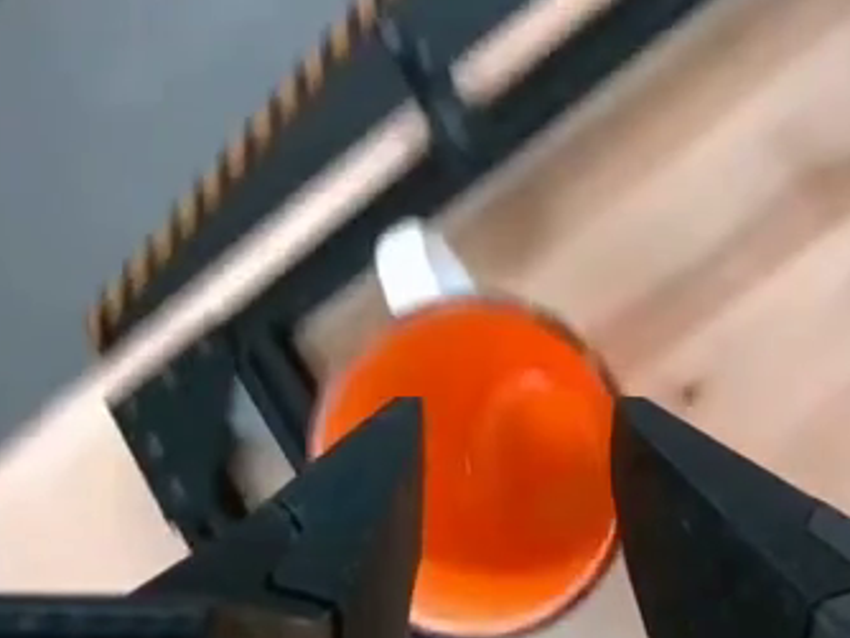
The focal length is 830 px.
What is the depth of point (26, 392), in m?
1.445
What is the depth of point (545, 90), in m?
0.313
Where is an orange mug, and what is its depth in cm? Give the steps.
Location: (474, 352)
Edge pixels: (380, 282), (570, 601)
Size in the image = √((570 − 380)² + (601 − 282)²) = 371 px
Physical size ≈ 10.1 cm
Distance from the camera = focal length × physical size ÷ size in the image = 830 × 10.1 ÷ 371 = 22.6 cm
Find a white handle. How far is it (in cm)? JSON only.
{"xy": [423, 273], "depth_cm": 23.7}
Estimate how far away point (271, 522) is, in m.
0.071
